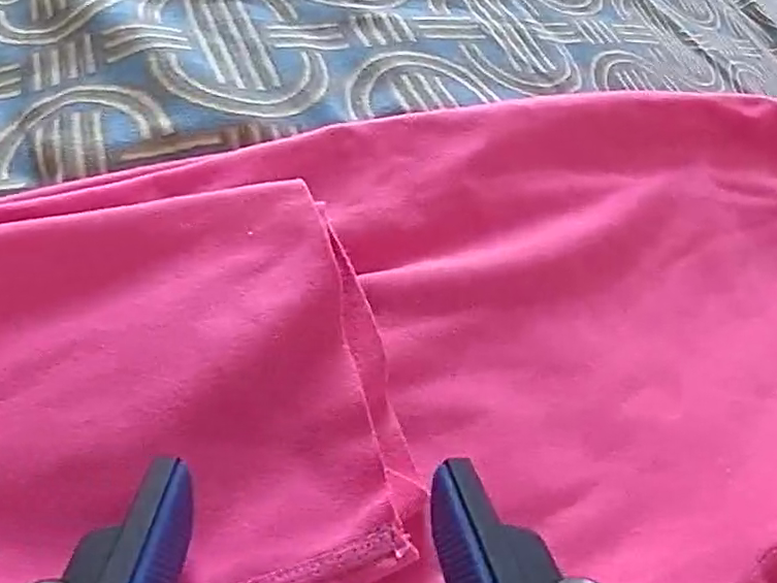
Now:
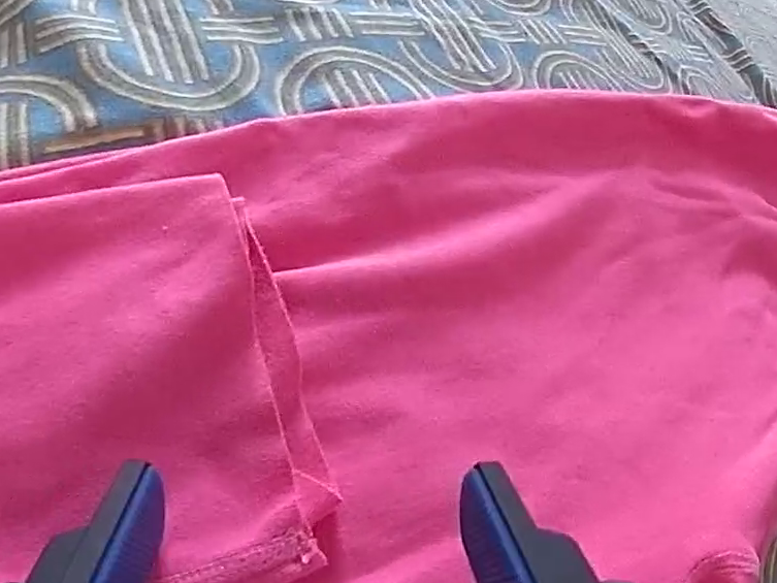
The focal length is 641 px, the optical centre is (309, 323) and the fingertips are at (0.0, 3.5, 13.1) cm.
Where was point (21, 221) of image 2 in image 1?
[107, 228]
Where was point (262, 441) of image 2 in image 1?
[354, 440]
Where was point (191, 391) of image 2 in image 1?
[284, 392]
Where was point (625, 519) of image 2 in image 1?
[697, 512]
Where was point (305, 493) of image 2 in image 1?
[397, 490]
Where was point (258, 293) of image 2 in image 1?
[345, 295]
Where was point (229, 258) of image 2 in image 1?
[317, 262]
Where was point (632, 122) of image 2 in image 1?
[692, 121]
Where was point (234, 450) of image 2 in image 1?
[327, 449]
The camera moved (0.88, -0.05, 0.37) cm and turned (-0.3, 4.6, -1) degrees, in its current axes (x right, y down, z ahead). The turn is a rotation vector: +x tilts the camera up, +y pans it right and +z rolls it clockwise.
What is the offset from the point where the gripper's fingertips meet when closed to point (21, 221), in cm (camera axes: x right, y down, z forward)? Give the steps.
In image 1: (107, 228)
Lens distortion: too large to triangulate
Estimated depth ≈ 14.4 cm
Right of the camera ≈ -7.1 cm
Down from the camera ≈ -2.5 cm
From the fingertips = (right, down, depth) − fingertips = (-7.1, -2.5, 14.4) − (0.0, 3.5, 13.1) = (-7.1, -6.0, 1.3) cm
Between the fingers? no
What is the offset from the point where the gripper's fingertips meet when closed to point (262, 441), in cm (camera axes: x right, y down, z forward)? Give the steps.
In image 1: (354, 440)
Lens distortion: small
Corrected for the turn = (354, 440) rotated by (0.3, -4.6, 1) degrees = (300, 437)
Disparity in x = 300 − 262 = 38 px
Pixels from centre = 300 − 309 = -9 px
Depth = (focal length × move right − pixels from centre × move ahead) ÷ disparity = (641 × 0.88 − (-9) × 0.37) ÷ 38 = (564.08 − (-3.33)) ÷ 38 = 567.41 ÷ 38 = 14.9 cm
Right of the camera = (x − centre x) × depth ÷ focal length = (262 − 309) × 14.9 ÷ 641 = -1.1 cm
Down from the camera = (y − centre y) × depth ÷ focal length = (441 − 323) × 14.9 ÷ 641 = 2.7 cm
From the fingertips = (right, down, depth) − fingertips = (-1.1, 2.7, 14.9) − (0.0, 3.5, 13.1) = (-1.1, -0.8, 1.8) cm
Between the fingers? no
